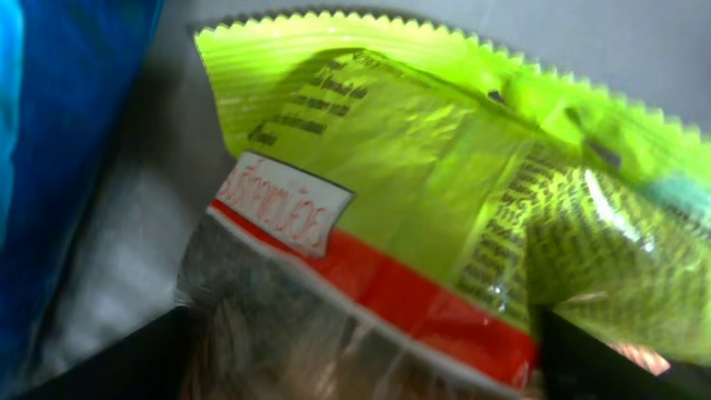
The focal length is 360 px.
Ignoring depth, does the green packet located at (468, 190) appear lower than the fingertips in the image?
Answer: No.
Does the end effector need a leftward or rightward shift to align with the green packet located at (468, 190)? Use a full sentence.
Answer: To grasp the green packet located at (468, 190), the jaws have to slide right.
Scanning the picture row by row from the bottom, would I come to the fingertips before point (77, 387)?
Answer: No.
